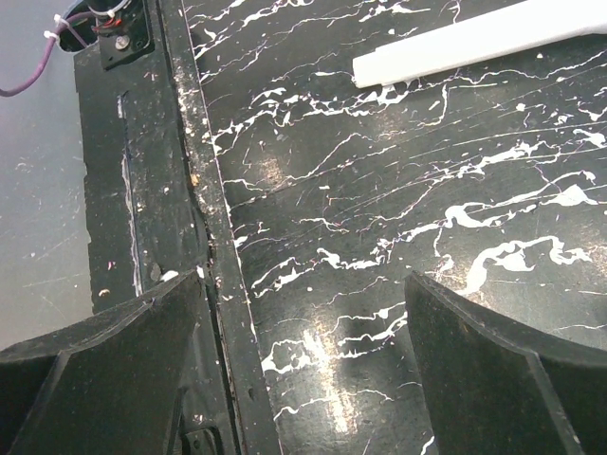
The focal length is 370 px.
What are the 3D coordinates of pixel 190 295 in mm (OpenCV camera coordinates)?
(-42, 24, 138)

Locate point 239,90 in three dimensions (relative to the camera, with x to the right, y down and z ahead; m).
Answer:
(-0.065, -0.143, 0.376)

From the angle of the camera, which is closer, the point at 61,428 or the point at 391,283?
the point at 61,428

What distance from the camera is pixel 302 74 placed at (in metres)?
0.359

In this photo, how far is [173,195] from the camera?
36.6cm

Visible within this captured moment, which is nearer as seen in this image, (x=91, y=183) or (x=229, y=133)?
(x=229, y=133)

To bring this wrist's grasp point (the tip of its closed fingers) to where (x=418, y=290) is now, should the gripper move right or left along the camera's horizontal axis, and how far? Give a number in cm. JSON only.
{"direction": "right", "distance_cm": 4.2}

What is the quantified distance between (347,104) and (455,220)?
14.1cm

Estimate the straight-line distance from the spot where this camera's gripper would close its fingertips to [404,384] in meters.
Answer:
0.155

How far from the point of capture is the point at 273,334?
0.293m

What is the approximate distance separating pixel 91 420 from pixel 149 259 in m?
0.294

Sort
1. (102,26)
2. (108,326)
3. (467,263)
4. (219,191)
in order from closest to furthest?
(108,326) < (467,263) < (219,191) < (102,26)

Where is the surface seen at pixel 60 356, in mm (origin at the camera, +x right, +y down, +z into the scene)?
(-44, 23, 66)

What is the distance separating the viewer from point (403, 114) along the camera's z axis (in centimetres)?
31.6

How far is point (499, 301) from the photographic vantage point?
0.254 metres

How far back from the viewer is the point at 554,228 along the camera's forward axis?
0.843 ft

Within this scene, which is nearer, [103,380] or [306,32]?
[103,380]

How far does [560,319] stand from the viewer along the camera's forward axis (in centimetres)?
24.1

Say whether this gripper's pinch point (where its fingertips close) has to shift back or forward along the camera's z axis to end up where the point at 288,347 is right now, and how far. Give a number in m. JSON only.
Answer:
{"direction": "forward", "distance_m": 0.138}

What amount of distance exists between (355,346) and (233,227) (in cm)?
14.5

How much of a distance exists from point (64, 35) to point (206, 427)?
0.526m

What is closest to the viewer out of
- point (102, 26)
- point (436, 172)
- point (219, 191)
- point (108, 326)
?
point (108, 326)

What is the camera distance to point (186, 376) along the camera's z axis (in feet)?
1.006

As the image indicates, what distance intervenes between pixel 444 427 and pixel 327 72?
1.052 ft

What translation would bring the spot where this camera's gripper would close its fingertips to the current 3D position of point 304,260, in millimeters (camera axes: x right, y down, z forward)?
(2, 4, 154)

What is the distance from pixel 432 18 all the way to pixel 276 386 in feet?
1.131

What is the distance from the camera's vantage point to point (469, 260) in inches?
10.52
